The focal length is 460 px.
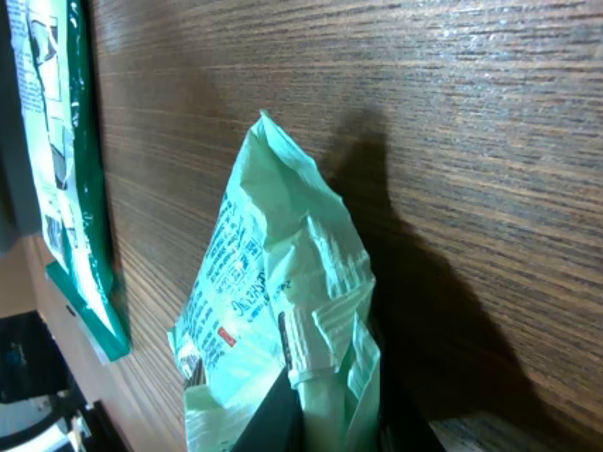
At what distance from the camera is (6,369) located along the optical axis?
139.1 centimetres

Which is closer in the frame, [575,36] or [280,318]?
[575,36]

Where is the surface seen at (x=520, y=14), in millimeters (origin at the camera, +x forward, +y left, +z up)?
(62, -31, 30)

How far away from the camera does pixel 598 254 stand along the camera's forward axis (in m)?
0.06

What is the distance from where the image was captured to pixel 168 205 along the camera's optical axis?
0.19 meters

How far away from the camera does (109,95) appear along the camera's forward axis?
0.730 ft

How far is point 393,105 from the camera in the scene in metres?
0.08

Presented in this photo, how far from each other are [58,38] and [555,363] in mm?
244

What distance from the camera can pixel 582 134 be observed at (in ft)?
0.19

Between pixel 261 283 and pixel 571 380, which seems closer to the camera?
pixel 571 380

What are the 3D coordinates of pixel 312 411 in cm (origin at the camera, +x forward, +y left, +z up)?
(7.3, -0.2, -3.0)

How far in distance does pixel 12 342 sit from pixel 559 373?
161.4 cm

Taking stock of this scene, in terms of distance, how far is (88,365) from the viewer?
0.49m

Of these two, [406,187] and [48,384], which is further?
[48,384]

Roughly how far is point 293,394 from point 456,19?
0.07m

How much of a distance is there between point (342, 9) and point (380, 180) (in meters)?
0.04

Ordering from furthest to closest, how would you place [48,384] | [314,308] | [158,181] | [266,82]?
[48,384] → [158,181] → [266,82] → [314,308]

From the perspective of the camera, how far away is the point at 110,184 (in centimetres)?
25.5

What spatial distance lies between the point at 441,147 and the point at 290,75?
0.150ft

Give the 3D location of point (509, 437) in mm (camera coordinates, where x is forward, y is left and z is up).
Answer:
(80, -38, -38)

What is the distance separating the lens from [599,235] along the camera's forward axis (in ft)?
0.20

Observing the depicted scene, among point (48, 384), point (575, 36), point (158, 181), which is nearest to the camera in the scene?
point (575, 36)

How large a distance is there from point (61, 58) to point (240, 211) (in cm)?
18.6
